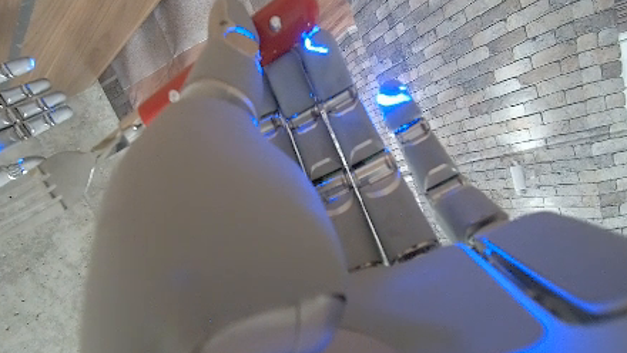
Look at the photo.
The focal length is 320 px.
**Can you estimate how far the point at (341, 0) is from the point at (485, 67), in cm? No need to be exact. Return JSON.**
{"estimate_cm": 23}

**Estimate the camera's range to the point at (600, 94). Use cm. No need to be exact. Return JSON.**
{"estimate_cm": 45}

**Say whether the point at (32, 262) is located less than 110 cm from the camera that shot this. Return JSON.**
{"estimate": true}

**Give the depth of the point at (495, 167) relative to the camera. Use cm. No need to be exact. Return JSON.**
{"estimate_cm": 53}

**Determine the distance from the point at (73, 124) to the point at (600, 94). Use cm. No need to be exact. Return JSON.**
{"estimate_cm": 111}

